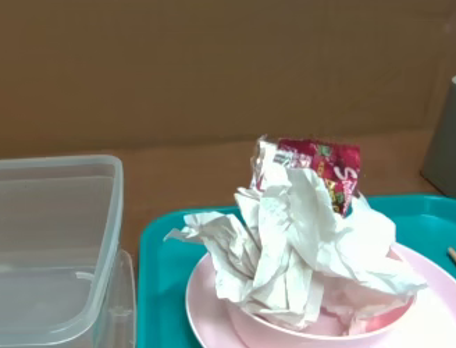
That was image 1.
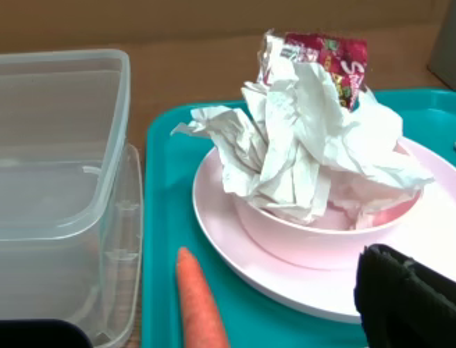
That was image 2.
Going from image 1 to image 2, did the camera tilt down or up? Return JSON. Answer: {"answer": "down"}
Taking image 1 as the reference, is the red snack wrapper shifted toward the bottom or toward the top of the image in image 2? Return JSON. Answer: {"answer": "toward the top"}
